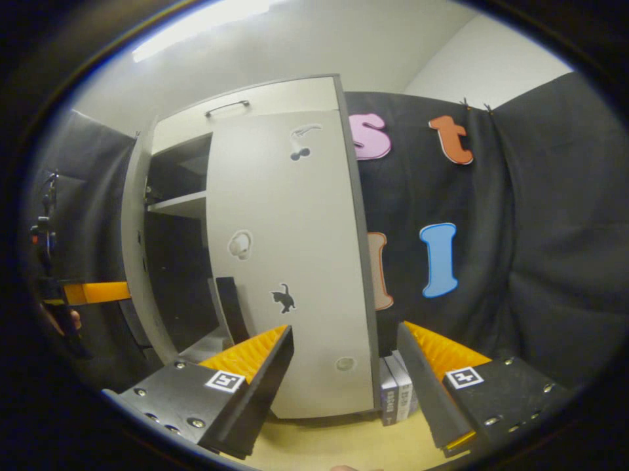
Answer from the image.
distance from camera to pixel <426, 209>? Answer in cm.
67 cm
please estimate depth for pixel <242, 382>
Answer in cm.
7 cm
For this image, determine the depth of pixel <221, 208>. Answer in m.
0.38 m
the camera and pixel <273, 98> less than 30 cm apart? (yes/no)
No
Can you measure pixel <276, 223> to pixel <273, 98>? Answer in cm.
33 cm
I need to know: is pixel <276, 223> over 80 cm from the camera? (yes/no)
No
